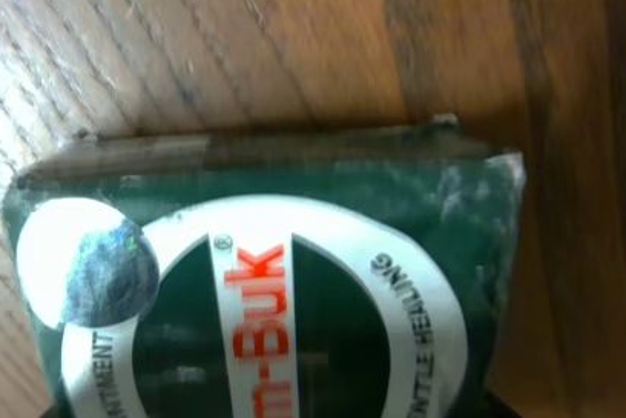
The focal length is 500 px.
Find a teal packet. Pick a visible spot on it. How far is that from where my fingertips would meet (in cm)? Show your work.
Where the fingertips would meet: pixel (249, 411), depth ~ 9.5 cm
Teal packet: pixel (266, 274), depth ~ 6.3 cm
Ahead = object depth - fingertip depth = 6.3 - 9.5 = -3.2 cm
Right of the fingertips ~ 0.2 cm
Down from the fingertips ~ -2.9 cm
Straight-line distance = sqrt(ahead**2 + right**2 + down**2) = sqrt((-3.2)**2 + 0.2**2 + (-2.9)**2) = 4.3 cm
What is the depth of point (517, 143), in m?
0.08
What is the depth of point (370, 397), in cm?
6.8
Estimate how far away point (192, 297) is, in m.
0.06
